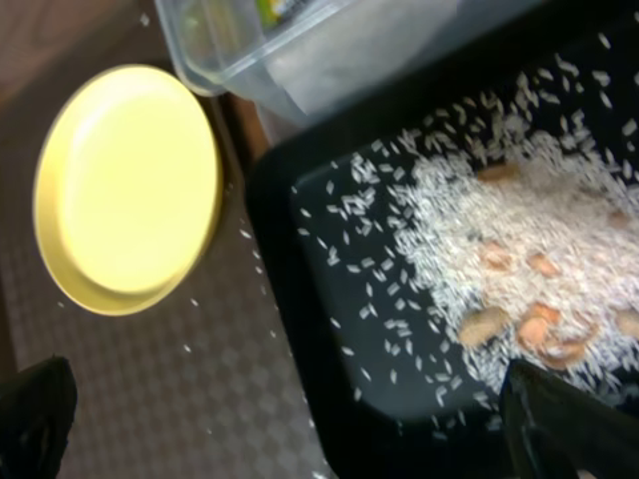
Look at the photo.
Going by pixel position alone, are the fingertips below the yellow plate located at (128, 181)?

yes

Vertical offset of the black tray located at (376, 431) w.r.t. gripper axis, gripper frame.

12.8 centimeters down

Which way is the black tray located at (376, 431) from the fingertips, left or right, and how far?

5.2 centimeters right

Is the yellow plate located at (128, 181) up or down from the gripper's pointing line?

down

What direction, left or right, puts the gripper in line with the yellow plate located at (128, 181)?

left

